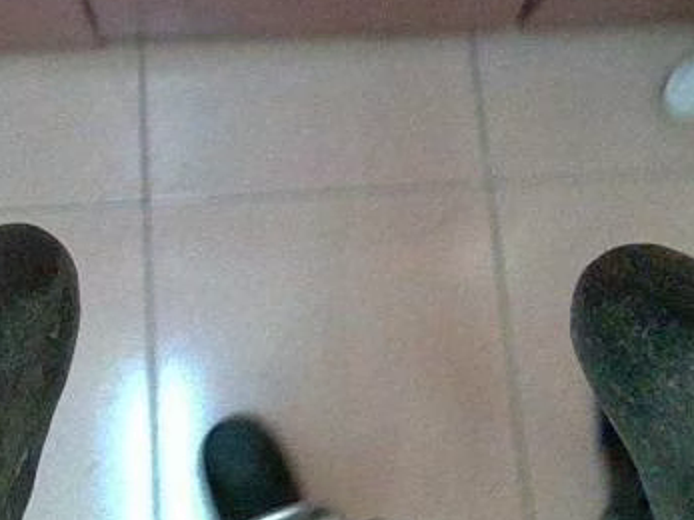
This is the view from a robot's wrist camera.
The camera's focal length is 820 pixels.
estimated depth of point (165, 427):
65.3 cm
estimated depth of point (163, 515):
64.6 cm
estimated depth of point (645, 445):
9.1 cm
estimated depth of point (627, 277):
9.5 cm
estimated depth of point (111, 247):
66.2 cm
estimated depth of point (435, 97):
70.2 cm
